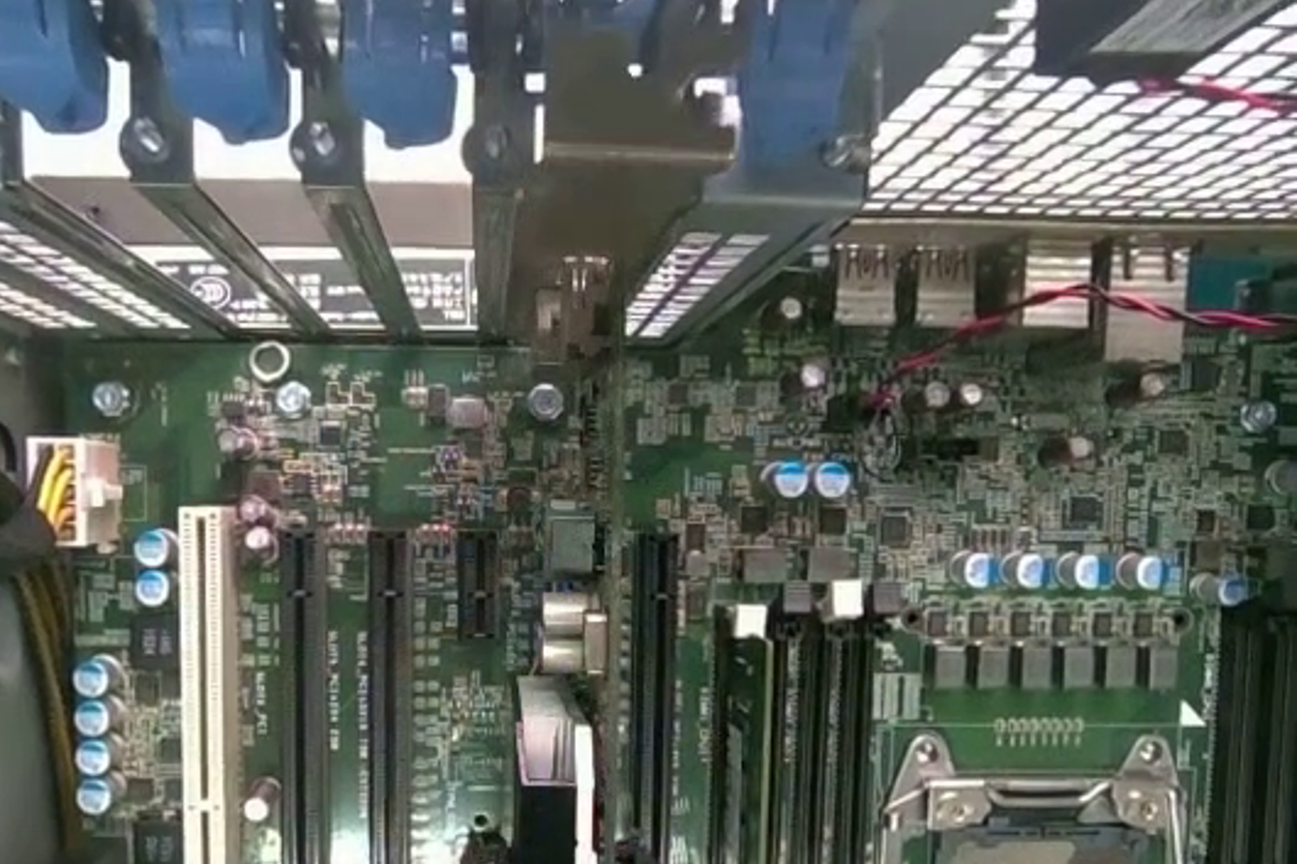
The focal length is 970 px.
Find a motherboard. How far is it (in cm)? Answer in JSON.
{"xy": [882, 625], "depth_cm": 21.6}
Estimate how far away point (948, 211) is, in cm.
18.2
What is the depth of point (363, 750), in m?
0.23
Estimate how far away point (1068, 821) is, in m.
0.23
